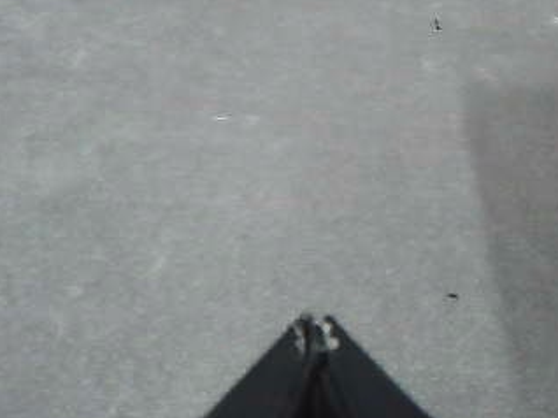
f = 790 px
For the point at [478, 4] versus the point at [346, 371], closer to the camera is the point at [346, 371].
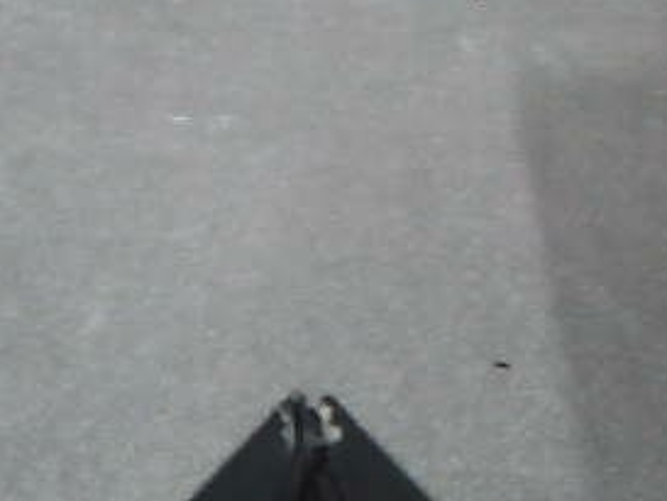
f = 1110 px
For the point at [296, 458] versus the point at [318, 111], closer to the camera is the point at [296, 458].
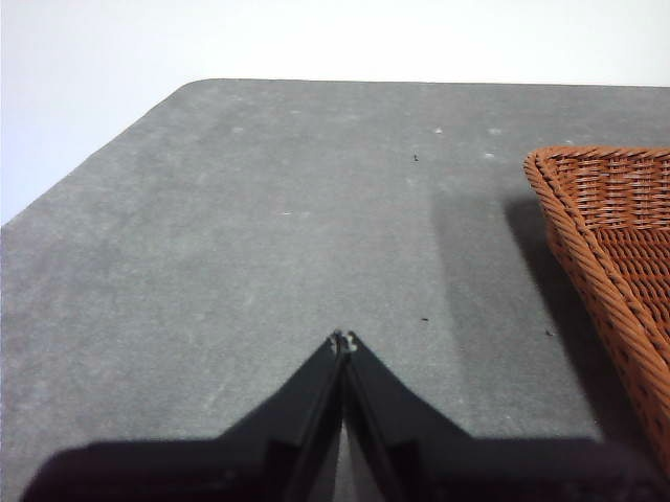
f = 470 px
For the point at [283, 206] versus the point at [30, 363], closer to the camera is the point at [30, 363].
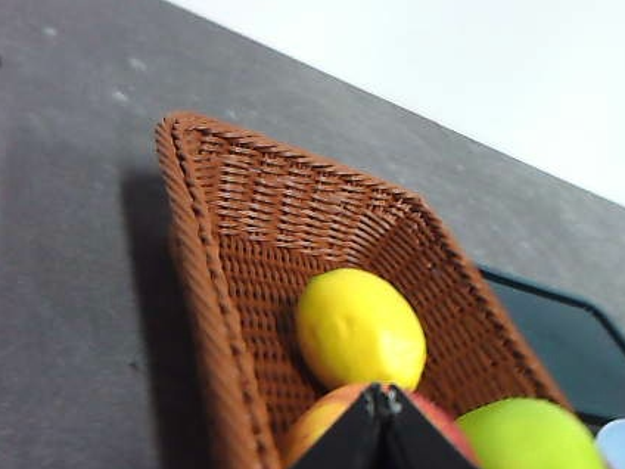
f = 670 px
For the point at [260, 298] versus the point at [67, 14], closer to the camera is the point at [260, 298].
